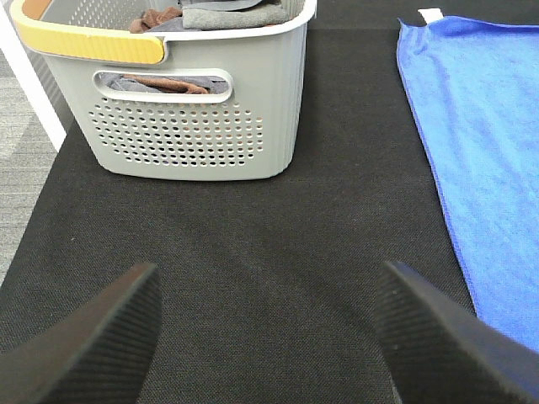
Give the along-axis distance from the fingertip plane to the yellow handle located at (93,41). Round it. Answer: 25 cm
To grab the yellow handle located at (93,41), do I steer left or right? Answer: Left
